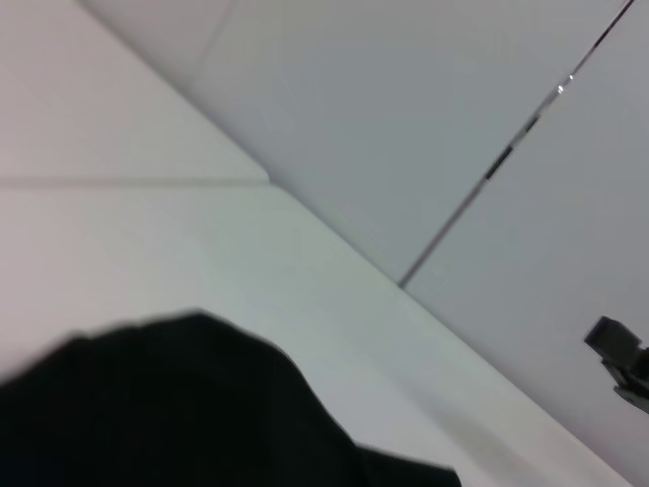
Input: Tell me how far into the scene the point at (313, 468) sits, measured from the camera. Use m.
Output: Maybe 0.329m.
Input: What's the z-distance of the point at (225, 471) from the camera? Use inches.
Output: It's roughly 11.7in from the lens.
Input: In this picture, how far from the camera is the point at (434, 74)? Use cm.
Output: The point at (434, 74) sits about 70.4cm away.
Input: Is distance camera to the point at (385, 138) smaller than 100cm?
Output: yes
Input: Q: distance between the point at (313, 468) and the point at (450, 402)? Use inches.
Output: I get 10.2in.
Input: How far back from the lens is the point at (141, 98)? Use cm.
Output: Close to 72.0cm.
